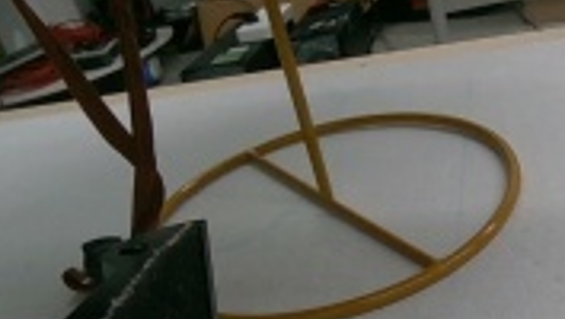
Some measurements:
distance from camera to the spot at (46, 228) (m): 0.346
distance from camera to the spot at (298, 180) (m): 0.311
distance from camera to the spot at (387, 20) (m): 2.938
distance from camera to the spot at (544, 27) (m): 2.483
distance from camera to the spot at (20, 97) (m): 2.901
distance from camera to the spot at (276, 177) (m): 0.329
